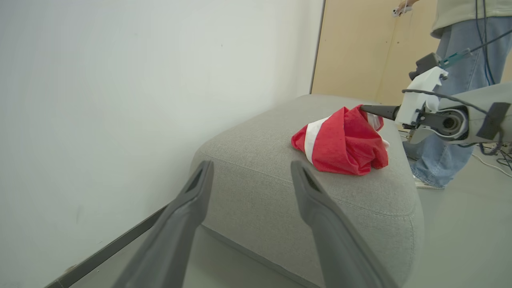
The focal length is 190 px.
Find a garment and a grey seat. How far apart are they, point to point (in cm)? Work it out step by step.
Garment: at (344, 146), depth ≈ 37.3 cm
Grey seat: at (253, 220), depth ≈ 45.5 cm
Gap in the image plane ≈ 24.6 cm
Depth gap = 45.5 − 37.3 = 8.2 cm
Straight-line distance = √(gap in the image plane² + depth gap²) = √(24.6² + 8.2²) = 25.9 cm
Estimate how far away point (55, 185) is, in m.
0.440
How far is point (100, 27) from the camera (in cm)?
43.1
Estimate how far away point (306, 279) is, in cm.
44.5
